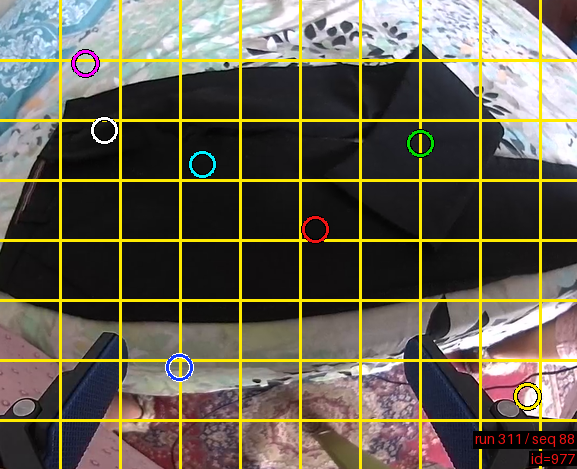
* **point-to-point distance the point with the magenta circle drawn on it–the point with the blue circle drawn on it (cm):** 62.0
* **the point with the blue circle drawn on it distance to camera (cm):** 26.0
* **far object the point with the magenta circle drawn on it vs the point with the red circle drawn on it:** point with the magenta circle drawn on it
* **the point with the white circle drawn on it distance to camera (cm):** 36.0
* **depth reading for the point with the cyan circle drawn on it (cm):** 34.2
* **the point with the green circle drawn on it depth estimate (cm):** 32.1
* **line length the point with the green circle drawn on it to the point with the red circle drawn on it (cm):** 14.7
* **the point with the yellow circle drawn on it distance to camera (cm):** 59.4
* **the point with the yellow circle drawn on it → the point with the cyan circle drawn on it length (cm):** 87.3
